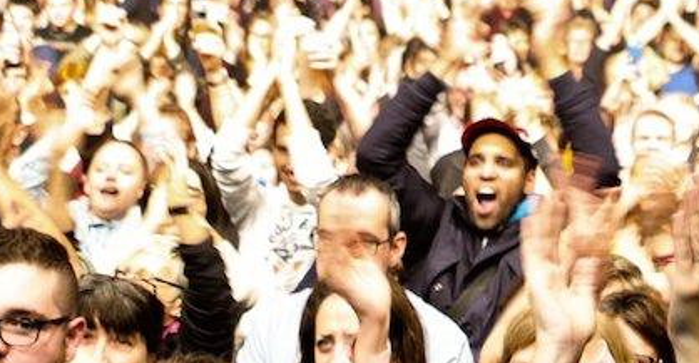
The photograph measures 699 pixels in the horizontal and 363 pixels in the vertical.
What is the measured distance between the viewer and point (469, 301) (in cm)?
363

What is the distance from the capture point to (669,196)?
205cm

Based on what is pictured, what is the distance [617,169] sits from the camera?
4264 mm

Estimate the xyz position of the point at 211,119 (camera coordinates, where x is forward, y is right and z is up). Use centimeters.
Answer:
(692, -58, 26)

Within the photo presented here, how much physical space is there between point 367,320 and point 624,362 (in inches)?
22.9

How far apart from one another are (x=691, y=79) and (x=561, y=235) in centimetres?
677

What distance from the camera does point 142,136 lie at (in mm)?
5302

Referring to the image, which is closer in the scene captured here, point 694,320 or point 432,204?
point 694,320

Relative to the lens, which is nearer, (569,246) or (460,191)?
(569,246)

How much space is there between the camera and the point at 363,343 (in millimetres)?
1955

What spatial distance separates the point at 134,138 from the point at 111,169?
1.18 meters

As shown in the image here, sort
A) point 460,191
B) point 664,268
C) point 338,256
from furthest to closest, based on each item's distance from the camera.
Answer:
point 460,191 > point 664,268 > point 338,256

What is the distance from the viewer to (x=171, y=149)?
16.2ft

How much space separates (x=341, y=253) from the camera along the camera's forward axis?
2.09 m

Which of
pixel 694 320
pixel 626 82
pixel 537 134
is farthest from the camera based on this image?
pixel 626 82

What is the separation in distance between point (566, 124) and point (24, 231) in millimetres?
2014

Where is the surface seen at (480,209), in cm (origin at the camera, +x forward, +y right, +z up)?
(385, 31, -7)

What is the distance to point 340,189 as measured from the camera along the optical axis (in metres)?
3.39

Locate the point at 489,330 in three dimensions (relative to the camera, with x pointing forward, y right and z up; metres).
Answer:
(3.46, 0.30, -0.32)

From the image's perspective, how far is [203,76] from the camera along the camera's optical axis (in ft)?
24.2

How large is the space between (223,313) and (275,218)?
1220 mm

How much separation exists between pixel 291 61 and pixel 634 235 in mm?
1958
